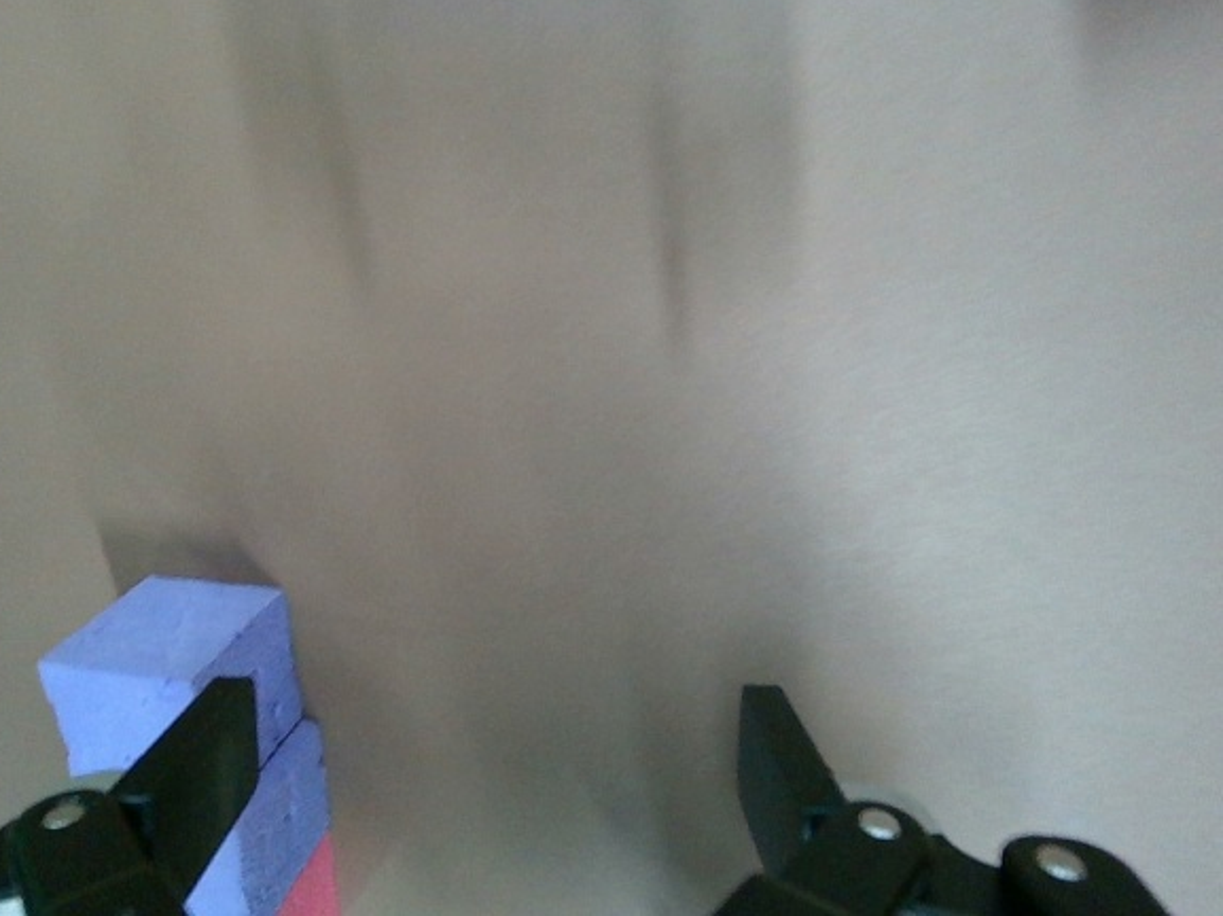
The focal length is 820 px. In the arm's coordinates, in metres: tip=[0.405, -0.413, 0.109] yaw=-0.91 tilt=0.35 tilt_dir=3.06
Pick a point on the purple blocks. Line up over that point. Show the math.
Purple blocks: at (174, 664)
Spot straight below the gripper: (603, 489)
Error right in the image ≈ -0.141 m
Error up in the image ≈ -0.059 m
Image right, in the arm's axes = (cos(yaw), sin(yaw)) = (cos(-0.91), sin(-0.91)) = (0.614, -0.790)
Image up, in the arm's axes = (-sin(yaw), cos(yaw)) = (0.790, 0.614)
Move = error right × image right + error up × image up = -0.141 × (0.614, -0.790) + (-0.059) × (0.790, 0.614) = (-0.133, 0.075) m
Goal = tip + move = (0.405, -0.413) + (-0.133, 0.075) = (0.272, -0.338) m
Distance to move = √((-0.133)² + 0.075²) = 0.153 m
Lined up already (within 0.02 m)? 0.153 ≥ 0.02, so no
